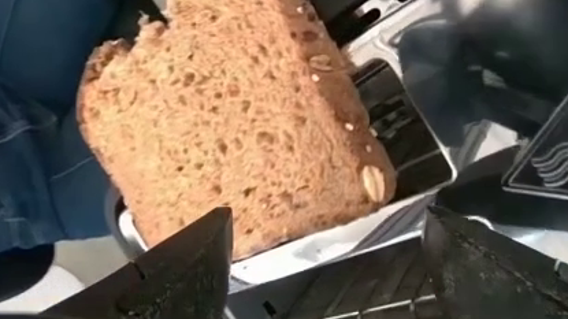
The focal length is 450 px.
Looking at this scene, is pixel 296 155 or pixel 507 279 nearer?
pixel 507 279

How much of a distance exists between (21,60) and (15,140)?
0.120 metres

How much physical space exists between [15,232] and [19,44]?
0.285m

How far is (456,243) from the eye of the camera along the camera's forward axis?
8.8cm

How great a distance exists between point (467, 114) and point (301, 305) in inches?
3.51

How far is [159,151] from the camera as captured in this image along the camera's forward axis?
0.145 m

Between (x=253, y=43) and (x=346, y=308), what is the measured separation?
0.087m

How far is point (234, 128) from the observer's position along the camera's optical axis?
0.127m

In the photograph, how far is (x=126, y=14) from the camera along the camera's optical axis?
0.665 metres

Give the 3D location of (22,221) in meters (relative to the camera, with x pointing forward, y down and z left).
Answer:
(0.663, 0.093, 0.395)

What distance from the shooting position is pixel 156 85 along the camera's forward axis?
0.137 m

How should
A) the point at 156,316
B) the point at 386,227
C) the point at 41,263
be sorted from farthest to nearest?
the point at 41,263 > the point at 386,227 > the point at 156,316

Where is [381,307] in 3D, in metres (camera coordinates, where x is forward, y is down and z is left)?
(0.133, 0.044, -0.029)

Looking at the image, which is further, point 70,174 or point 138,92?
point 70,174

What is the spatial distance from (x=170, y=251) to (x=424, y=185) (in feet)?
0.204

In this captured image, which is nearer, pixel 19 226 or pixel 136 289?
pixel 136 289

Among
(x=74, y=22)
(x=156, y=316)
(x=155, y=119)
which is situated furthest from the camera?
(x=74, y=22)

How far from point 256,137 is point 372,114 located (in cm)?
3.4

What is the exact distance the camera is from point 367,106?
108 millimetres

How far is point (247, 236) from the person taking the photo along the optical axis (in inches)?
5.38

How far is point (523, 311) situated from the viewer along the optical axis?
6.8 centimetres

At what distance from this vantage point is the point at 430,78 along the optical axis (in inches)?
3.81

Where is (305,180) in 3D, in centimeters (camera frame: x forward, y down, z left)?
(12.0, 0.6, -0.6)
